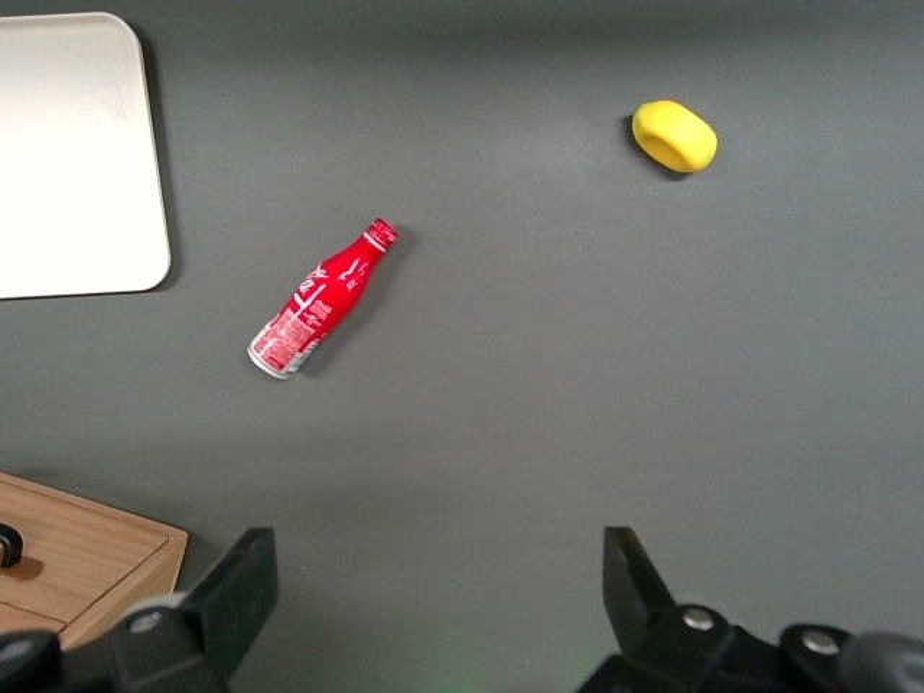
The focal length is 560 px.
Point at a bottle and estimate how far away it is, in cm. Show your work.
Pixel: (332, 289)
Edges: (262, 368), (389, 226)
Apparent span = √((389 − 262)² + (368 − 226)²) = 191 px
Physical span ≈ 18.7 cm
Distance = focal length × physical span ÷ apparent span = 560 × 18.7 ÷ 191 = 54.8 cm
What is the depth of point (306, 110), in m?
0.555
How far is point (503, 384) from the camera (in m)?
0.594
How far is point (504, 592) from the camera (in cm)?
62.9
